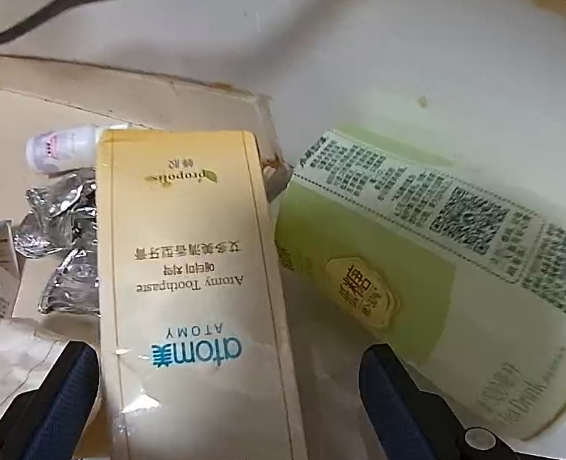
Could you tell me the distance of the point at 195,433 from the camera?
10.2cm

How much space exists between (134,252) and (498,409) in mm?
126

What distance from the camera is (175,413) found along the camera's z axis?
0.339ft

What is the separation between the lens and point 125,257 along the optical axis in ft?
0.385

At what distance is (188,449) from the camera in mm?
100

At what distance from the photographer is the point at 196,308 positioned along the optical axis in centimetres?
11.6

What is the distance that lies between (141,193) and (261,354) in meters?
0.059

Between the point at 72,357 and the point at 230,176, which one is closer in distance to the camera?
the point at 72,357

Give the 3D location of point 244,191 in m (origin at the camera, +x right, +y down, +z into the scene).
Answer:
(-0.012, -0.012, 0.132)

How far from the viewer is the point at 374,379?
0.103 m

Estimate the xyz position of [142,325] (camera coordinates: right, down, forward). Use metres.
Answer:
(-0.037, 0.026, 0.111)

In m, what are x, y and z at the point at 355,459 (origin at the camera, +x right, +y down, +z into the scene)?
(0.030, 0.087, 0.151)

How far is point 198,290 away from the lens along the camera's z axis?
11.8cm

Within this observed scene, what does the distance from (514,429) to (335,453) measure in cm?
6.9

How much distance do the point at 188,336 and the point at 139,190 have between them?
4.6 centimetres

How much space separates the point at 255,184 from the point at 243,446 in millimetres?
77

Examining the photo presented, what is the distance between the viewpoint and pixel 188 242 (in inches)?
4.82

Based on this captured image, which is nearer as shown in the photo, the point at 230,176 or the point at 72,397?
the point at 72,397

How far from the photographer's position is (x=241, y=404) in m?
0.107

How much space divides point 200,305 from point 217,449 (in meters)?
0.039
